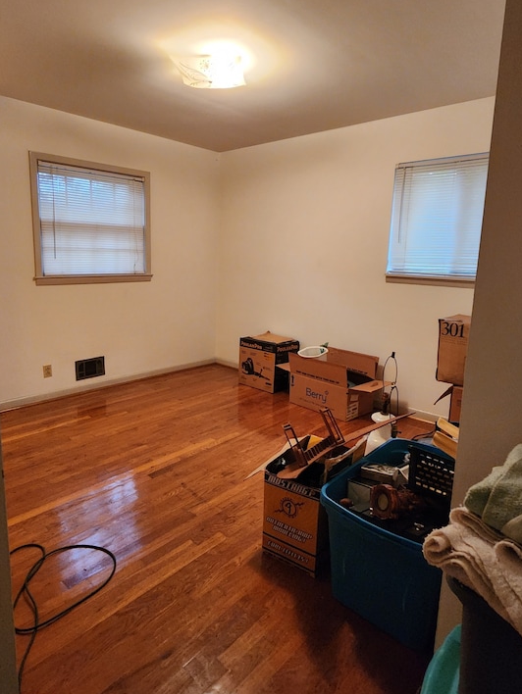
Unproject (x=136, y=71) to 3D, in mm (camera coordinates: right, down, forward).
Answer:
(-781, -1738, 2337)

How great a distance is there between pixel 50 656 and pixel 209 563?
65cm

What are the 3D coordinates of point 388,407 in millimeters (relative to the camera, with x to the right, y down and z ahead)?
(1093, 508, 3531)

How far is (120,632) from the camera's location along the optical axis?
1.46 meters

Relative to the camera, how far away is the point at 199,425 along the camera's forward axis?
10.3 ft

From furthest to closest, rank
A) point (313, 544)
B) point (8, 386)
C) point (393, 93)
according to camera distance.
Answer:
1. point (8, 386)
2. point (393, 93)
3. point (313, 544)

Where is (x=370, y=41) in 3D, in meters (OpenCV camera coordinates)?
(0.58, -1.62, 2.01)

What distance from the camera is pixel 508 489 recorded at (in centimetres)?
71

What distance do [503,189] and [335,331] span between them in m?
2.99

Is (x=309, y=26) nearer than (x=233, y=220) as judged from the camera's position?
Yes

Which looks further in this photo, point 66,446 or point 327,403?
point 327,403

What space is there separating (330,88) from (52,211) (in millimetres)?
2443

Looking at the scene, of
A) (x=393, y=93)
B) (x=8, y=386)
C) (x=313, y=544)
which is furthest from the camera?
(x=8, y=386)

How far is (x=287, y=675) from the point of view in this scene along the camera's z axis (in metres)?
1.34

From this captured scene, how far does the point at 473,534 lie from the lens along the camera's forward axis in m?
0.72

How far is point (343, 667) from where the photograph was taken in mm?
1383

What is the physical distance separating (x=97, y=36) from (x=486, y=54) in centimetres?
210

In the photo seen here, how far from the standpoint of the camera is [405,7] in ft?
5.66

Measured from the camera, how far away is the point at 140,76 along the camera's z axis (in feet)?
7.94

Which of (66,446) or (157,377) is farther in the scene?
(157,377)

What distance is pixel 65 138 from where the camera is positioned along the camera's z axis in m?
3.22

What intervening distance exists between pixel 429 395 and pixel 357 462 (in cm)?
189

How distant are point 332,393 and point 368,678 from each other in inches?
86.4
